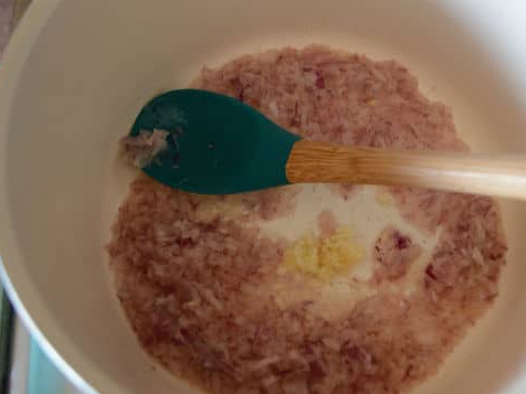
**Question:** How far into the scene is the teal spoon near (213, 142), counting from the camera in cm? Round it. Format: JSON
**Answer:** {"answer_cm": 43}

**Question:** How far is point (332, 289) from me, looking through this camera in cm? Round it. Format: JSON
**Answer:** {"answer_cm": 43}

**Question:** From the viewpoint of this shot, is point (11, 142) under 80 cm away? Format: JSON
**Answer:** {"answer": true}

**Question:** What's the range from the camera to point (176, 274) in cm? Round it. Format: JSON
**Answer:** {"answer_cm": 42}

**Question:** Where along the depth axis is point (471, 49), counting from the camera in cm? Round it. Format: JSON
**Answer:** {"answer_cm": 44}

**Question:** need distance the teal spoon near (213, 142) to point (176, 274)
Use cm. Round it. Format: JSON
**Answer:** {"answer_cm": 8}

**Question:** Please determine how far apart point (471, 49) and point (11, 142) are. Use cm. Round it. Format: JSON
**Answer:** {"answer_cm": 25}

